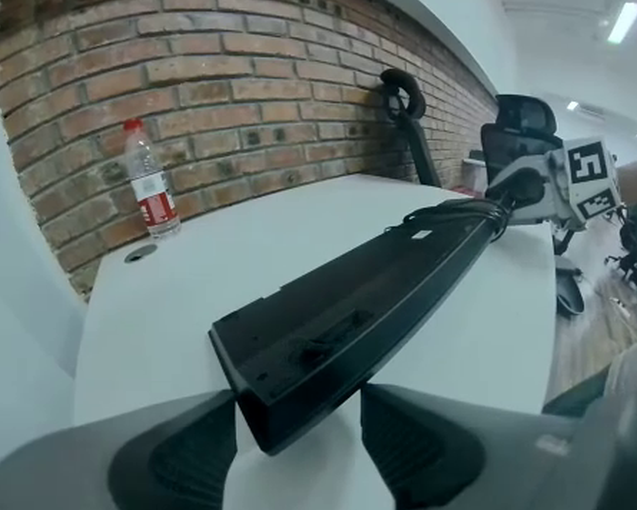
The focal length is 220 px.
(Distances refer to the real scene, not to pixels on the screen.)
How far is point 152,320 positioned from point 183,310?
0.037 metres

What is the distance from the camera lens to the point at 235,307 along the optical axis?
19.4cm

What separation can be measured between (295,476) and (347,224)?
0.330 meters

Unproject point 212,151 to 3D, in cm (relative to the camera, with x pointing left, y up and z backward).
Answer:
(23.1, 24.1, -43.9)

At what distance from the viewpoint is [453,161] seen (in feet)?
4.804

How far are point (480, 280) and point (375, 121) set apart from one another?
0.765 metres

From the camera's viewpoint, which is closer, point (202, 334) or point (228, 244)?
point (202, 334)

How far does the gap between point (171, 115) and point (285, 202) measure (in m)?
0.311

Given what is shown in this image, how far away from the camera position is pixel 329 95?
599 mm

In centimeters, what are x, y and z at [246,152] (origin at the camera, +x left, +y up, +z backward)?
(16.8, 25.5, -49.6)

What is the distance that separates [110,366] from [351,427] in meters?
0.206

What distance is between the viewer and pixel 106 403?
0.314 ft

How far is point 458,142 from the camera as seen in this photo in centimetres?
146.0

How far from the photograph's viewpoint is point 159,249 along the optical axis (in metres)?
0.325

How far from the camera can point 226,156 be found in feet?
1.528

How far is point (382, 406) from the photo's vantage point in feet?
0.220

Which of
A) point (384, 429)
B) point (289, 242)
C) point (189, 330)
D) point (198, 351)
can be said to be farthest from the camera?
point (289, 242)

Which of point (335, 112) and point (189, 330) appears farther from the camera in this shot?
point (335, 112)

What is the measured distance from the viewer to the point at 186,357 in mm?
141

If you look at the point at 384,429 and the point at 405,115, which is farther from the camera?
the point at 405,115

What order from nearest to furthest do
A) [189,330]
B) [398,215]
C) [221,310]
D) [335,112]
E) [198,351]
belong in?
[198,351] → [189,330] → [221,310] → [398,215] → [335,112]

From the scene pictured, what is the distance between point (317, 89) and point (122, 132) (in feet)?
1.666

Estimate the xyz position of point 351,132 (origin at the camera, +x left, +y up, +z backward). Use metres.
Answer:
(-0.116, 0.416, -0.706)
